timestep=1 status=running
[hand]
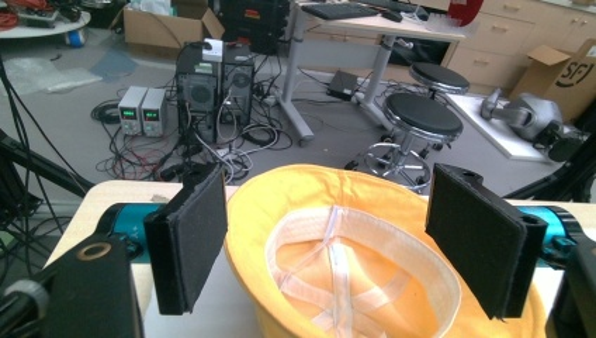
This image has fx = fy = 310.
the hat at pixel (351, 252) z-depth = 0.9 feet
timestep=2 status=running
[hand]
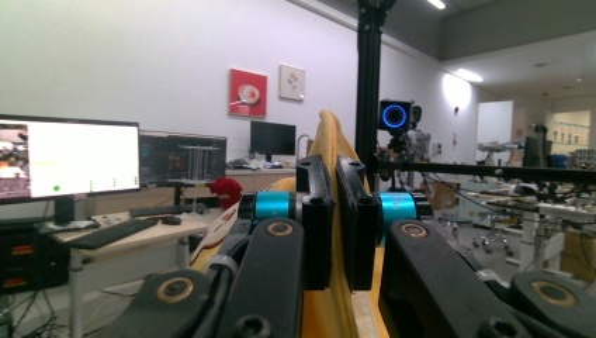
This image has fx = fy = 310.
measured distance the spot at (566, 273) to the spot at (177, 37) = 13.9 feet
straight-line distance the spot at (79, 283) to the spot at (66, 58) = 6.4 feet
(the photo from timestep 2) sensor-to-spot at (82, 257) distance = 4.9 feet
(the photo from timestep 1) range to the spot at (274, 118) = 6.0 feet
